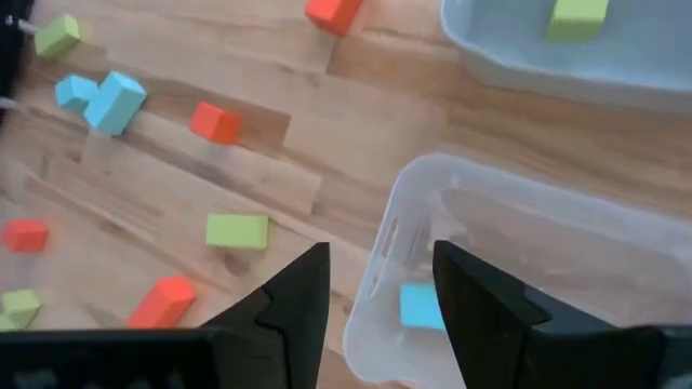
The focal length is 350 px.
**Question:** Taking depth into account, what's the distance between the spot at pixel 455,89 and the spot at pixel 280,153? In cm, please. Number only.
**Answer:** 16.5

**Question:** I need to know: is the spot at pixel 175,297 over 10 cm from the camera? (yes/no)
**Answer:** yes

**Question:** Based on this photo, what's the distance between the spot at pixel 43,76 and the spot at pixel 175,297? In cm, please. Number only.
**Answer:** 38.1

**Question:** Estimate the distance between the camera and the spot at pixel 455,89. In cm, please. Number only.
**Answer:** 27.6

